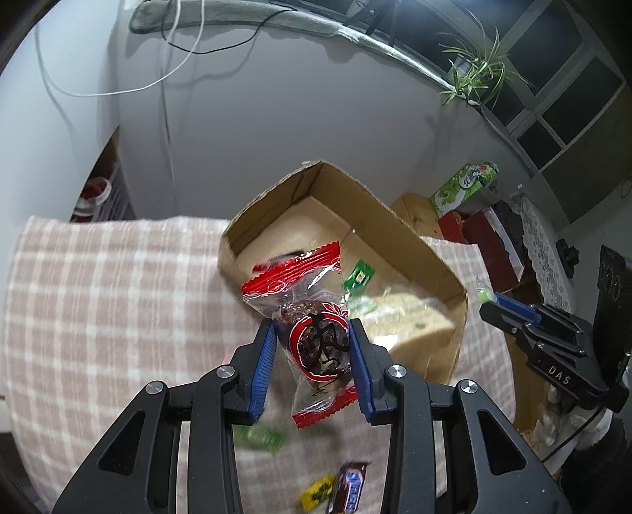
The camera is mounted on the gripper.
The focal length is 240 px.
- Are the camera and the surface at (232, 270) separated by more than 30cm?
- No
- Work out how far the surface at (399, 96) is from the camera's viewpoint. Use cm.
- The camera is 48.2cm from the surface at (399, 96).
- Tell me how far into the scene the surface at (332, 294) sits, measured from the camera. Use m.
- 0.117m or so.
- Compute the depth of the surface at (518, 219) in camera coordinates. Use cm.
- The depth is 85.8cm.
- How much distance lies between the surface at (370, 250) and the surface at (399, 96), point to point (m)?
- 0.463m or so.
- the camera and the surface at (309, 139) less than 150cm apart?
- Yes
